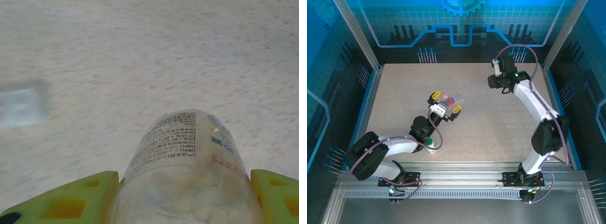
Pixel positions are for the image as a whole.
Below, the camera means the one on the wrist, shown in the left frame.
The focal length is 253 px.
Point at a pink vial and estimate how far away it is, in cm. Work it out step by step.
Position in the image: (9, 108)
Edges: (8, 83), (13, 127)
Size in the image = √((13 - 8)² + (127 - 83)²) = 44 px
True size ≈ 5.5 cm
Distance = focal length × true size / size in the image = 253 × 5.5 / 44 = 31.6 cm
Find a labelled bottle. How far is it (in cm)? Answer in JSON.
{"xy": [183, 172], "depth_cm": 7.3}
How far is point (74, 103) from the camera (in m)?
0.303
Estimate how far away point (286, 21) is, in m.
0.340
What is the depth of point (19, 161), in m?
0.285
